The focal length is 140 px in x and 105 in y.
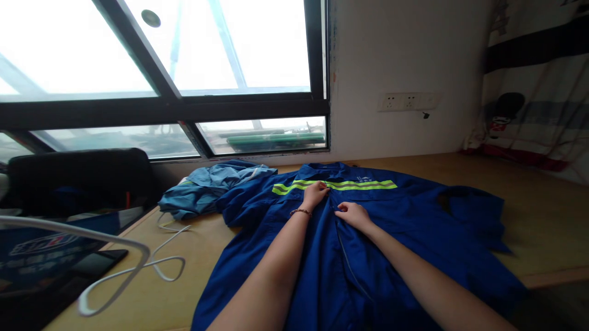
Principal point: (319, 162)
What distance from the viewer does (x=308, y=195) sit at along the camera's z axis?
1.392 feet

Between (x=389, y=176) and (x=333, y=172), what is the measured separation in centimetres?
22.6

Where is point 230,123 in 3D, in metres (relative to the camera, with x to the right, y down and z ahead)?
(-0.779, -0.460, 1.258)

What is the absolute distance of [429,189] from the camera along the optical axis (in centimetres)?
47.0

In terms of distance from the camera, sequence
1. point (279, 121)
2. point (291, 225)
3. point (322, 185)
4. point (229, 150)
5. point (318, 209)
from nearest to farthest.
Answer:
point (291, 225) → point (318, 209) → point (322, 185) → point (229, 150) → point (279, 121)

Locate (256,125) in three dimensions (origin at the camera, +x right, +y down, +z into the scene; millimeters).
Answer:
(-552, -442, 1250)

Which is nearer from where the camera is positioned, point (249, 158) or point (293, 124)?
point (249, 158)

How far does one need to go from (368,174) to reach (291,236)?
1.417ft

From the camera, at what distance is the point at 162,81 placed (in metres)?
0.471

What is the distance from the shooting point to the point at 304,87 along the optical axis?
0.581 metres

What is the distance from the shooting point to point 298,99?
0.580 metres

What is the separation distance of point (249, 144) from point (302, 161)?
0.275 meters

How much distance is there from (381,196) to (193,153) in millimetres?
898

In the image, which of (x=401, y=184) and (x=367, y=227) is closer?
(x=367, y=227)

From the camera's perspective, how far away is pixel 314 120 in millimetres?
1125

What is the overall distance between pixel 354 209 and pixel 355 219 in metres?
0.030

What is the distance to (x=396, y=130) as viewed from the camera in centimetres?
68.0

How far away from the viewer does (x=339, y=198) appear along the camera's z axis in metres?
0.457

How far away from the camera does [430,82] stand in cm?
56.1

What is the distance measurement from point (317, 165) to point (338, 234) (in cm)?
39.3

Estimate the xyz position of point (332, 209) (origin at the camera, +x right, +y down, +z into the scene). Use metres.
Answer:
(0.037, 0.171, 0.403)

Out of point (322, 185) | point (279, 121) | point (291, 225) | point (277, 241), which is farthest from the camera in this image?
point (279, 121)
